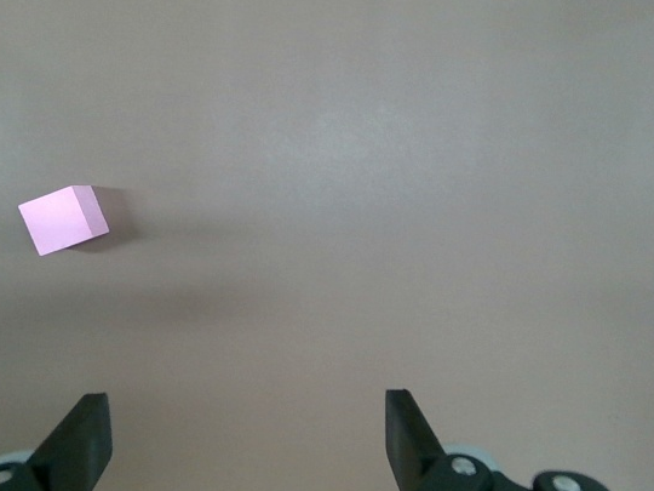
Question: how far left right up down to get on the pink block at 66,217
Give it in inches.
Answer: left: 8.4 in, up: 1.2 in

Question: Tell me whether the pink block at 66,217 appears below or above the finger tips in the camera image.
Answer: above

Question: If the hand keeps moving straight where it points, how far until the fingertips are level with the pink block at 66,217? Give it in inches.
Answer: 13.4 in

